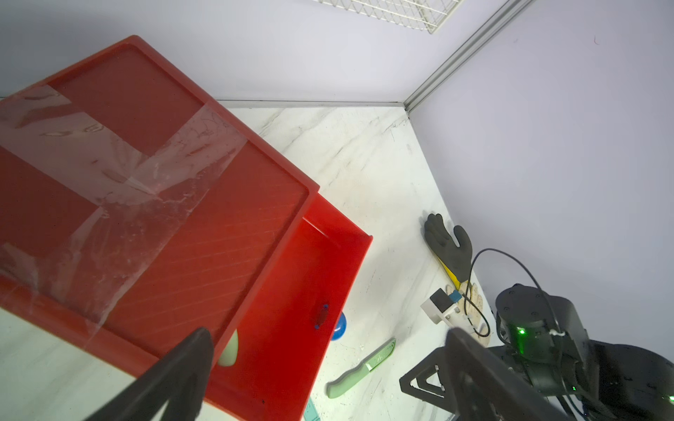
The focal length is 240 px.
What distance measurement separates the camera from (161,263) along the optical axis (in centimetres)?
16.4

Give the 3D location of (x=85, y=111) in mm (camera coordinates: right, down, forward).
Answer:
(-177, -65, 169)

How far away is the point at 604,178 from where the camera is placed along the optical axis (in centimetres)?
48.1

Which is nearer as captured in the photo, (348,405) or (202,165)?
(202,165)

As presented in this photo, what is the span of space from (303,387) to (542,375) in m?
0.30

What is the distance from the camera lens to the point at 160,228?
17.0cm

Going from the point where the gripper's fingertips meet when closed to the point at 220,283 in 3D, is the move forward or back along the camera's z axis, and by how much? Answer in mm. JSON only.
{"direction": "forward", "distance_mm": 82}

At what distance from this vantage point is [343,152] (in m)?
0.57

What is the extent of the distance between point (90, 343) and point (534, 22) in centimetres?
83.9

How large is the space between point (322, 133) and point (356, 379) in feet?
1.57

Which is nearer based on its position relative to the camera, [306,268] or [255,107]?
[306,268]

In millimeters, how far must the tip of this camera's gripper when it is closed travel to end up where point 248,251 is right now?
121

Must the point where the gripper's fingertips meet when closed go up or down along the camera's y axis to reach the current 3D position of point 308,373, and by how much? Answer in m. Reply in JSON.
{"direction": "down", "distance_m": 0.081}

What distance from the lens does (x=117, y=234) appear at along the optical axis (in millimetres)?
157

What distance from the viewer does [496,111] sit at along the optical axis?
60.8 cm

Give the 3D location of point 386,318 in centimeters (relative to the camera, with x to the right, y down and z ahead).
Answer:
(11.4, 21.7, 49.5)

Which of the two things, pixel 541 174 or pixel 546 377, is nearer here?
pixel 546 377

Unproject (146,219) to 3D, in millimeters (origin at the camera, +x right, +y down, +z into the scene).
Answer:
(-131, 8, 167)

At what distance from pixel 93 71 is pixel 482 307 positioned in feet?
2.69

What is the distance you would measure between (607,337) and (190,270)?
2.689ft

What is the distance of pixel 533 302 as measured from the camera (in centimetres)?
29.2

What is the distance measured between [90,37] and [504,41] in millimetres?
793

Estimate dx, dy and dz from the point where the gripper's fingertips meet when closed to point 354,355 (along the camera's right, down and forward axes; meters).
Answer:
(0.040, 0.206, 0.342)

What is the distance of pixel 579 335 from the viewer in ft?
0.88

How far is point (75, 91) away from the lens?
0.560 ft

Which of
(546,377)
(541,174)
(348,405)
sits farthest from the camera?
(541,174)

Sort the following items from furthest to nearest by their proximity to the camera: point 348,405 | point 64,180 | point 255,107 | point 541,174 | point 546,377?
point 541,174 → point 255,107 → point 348,405 → point 546,377 → point 64,180
